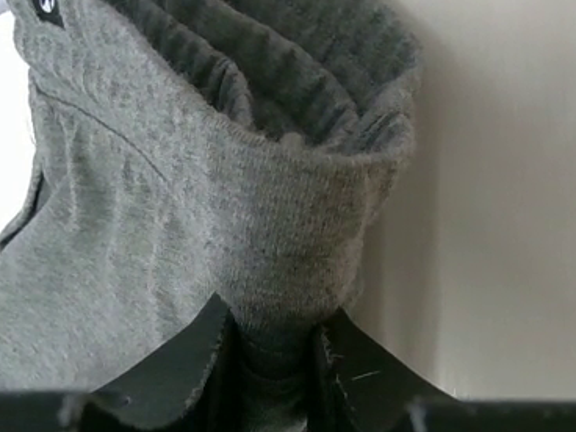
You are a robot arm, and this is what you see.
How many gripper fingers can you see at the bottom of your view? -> You can see two gripper fingers.
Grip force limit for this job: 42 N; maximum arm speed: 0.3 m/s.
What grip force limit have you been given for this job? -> 42 N
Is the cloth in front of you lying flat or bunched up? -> It is bunched up, with folds near the top.
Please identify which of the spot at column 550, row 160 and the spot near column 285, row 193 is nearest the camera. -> The spot near column 285, row 193
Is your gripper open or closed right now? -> Closed on grey fabric
